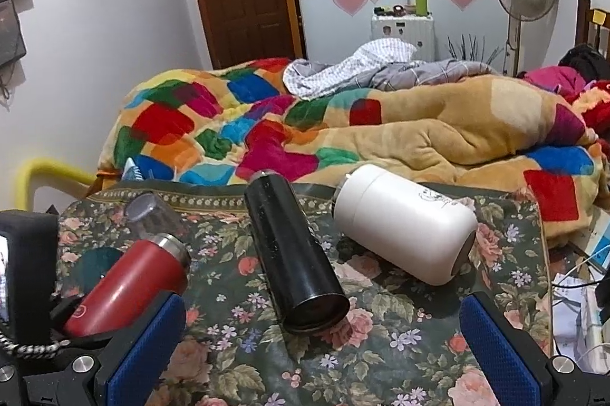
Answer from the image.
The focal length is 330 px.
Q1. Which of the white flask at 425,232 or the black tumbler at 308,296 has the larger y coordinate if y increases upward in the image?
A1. The white flask

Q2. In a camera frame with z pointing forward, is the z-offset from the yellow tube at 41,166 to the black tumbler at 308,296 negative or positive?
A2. Negative

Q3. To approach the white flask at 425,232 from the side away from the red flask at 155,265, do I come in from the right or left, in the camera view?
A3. Right

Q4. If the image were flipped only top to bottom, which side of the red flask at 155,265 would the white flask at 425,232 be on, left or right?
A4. Right

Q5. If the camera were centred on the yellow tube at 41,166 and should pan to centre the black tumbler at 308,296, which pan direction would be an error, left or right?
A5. Left

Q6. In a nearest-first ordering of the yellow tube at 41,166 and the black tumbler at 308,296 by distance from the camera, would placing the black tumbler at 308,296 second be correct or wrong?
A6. Wrong

